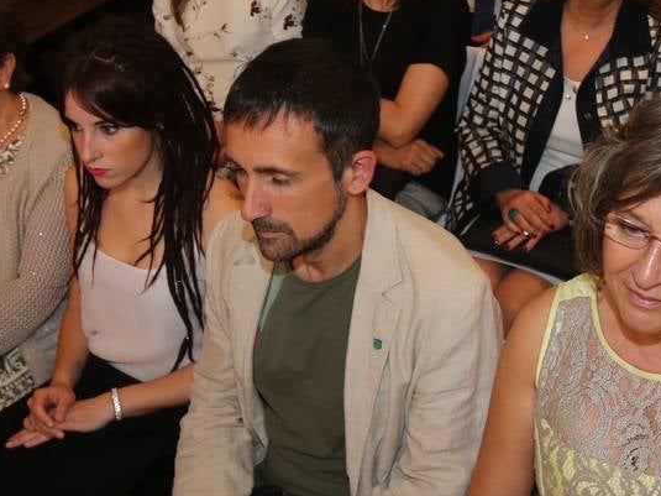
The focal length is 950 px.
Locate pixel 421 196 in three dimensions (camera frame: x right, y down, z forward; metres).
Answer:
(0.25, -0.14, 2.54)

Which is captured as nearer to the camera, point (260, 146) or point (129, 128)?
point (260, 146)

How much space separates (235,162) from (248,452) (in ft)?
1.84

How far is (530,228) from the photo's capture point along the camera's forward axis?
7.10 feet

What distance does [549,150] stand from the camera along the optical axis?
232cm

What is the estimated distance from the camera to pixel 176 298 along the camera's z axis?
195 cm

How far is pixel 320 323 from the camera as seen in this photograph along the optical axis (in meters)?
1.66

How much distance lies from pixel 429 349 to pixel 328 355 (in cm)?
19

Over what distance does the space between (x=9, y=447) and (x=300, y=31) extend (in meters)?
1.46

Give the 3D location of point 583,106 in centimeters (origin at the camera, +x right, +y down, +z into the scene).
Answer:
(61, -34, 223)

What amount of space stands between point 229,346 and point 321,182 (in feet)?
1.33

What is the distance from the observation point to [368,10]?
8.53ft

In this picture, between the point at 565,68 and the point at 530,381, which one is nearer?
the point at 530,381

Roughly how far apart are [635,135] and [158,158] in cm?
99

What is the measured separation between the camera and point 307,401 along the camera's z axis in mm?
1692

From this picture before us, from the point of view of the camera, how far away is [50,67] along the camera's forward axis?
3220 millimetres

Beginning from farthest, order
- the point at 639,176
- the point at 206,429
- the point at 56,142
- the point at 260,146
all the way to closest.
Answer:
the point at 56,142 > the point at 206,429 > the point at 260,146 > the point at 639,176

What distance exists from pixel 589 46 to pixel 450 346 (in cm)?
106

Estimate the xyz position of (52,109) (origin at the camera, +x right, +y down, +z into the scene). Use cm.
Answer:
(-63, -32, 220)

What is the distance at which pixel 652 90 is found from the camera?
2.20 m

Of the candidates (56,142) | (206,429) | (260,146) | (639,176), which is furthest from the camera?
(56,142)

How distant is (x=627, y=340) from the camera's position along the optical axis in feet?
4.55

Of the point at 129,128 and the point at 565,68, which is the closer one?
the point at 129,128
